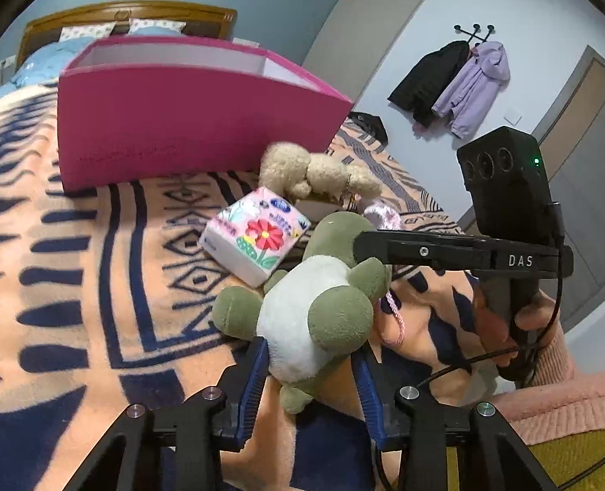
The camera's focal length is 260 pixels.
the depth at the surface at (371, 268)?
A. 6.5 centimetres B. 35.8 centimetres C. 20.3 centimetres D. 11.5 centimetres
D.
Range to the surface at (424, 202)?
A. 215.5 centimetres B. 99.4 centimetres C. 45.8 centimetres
C.
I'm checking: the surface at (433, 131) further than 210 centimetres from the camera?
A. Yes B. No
B.
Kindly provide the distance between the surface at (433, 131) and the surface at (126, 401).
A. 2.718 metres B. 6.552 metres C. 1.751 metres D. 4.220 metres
C.
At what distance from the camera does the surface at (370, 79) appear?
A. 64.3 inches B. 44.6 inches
A.
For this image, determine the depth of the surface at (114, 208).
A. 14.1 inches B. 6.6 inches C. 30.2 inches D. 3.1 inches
B.
